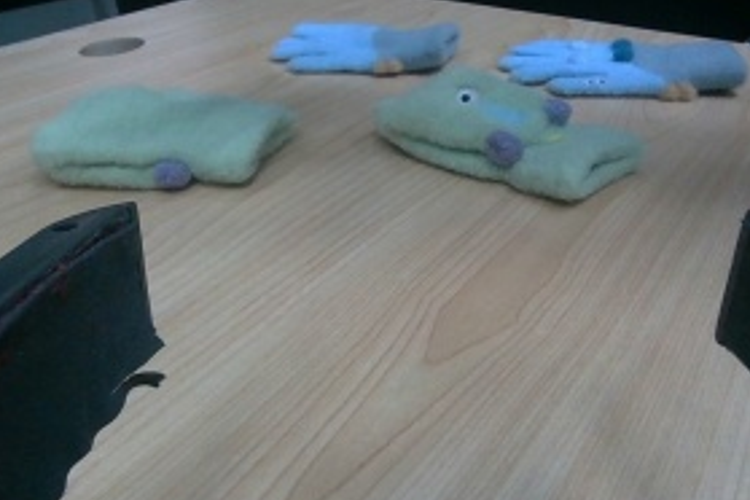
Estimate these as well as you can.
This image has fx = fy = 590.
Query: Moving the blue glove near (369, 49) toward the green mitten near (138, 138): is that a move to the left or to the right in this view?
Result: left
Query: In the wrist camera image, does the green plush toy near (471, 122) need to be moved right or left to be at the green mitten?
Result: left
Query: camera-relative depth of the blue glove versus the green mitten: closer or farther?
Result: farther
Query: Would a robot that picked up the green plush toy and carried it to the blue glove need to move it farther from the camera or closer to the camera?
Result: farther
Query: To head to the green mitten, should the blue glove move down or up in the image?
Result: down
